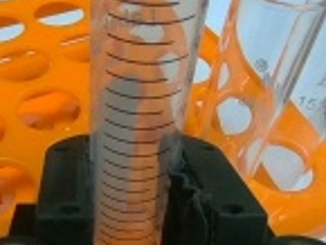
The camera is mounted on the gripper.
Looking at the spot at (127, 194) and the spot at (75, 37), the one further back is the spot at (75, 37).
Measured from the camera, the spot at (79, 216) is 0.073m away.
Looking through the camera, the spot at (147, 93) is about 0.067m away.
